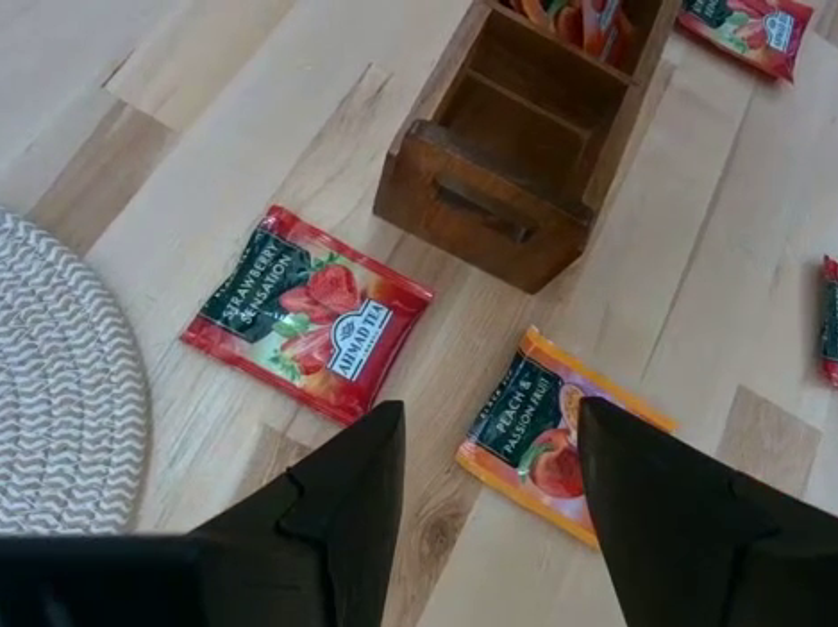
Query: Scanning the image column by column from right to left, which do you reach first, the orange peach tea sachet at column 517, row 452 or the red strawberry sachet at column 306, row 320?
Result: The orange peach tea sachet.
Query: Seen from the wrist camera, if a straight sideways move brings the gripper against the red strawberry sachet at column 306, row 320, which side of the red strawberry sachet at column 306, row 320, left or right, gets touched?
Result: Right.
